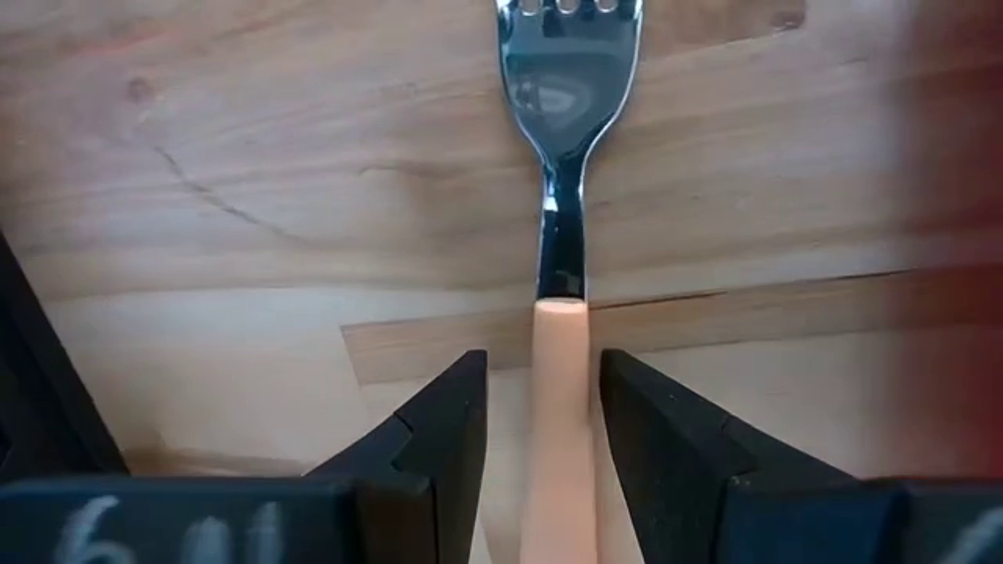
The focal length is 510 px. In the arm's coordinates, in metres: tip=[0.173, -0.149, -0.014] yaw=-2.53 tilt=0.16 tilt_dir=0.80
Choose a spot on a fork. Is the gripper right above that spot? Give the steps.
Fork: at (566, 47)
Going straight down, the gripper lands at: (552, 374)
Gap right in the picture ≈ 0.001 m
Gap up in the picture ≈ 0.064 m
Picture right, in the arm's axes = (cos(yaw), sin(yaw)) = (cos(-2.53), sin(-2.53)) = (-0.819, -0.574)
Picture up, in the arm's axes = (-sin(yaw), cos(yaw)) = (0.574, -0.819)
Move = gap right × picture right + gap up × picture up = 0.001 × (-0.819, -0.574) + 0.064 × (0.574, -0.819) = (0.036, -0.053) m
Goal = tip + move = (0.173, -0.149) + (0.036, -0.053) = (0.209, -0.202) m
Length of the move = √(0.036² + (-0.053)²) = 0.064 m
Lined up (within 0.02 m)? 0.064 ≥ 0.02, so no
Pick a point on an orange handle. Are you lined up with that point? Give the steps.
Orange handle: at (558, 519)
Going straight down, the gripper lands at: (552, 374)
Gap right in the picture ≈ 0.003 m
Gap up in the picture ≈ -0.038 m
Picture right, in the arm's axes = (cos(yaw), sin(yaw)) = (cos(-2.53), sin(-2.53)) = (-0.819, -0.574)
Picture up, in the arm's axes = (-sin(yaw), cos(yaw)) = (0.574, -0.819)
Move = gap right × picture right + gap up × picture up = 0.003 × (-0.819, -0.574) + (-0.038) × (0.574, -0.819) = (-0.024, 0.029) m
Goal = tip + move = (0.173, -0.149) + (-0.024, 0.029) = (0.149, -0.120) m
Length of the move = √((-0.024)² + 0.029²) = 0.038 m
Lined up (within 0.02 m)? 0.038 ≥ 0.02, so no
